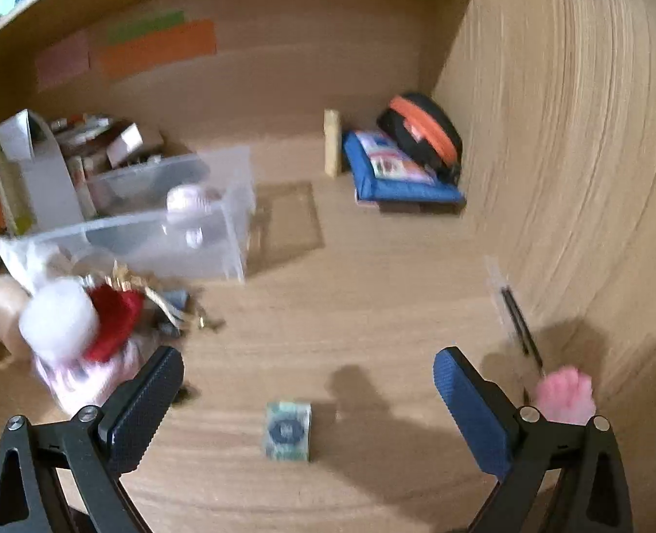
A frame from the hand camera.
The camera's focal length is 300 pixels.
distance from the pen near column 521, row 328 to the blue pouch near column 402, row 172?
~20.5 cm
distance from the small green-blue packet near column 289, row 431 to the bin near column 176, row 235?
~17.4 cm
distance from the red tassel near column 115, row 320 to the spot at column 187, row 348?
~5.9 cm
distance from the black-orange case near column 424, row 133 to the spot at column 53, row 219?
~56.6 cm
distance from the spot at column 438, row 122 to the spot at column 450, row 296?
~20.2 cm
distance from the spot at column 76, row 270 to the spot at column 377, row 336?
~24.9 cm
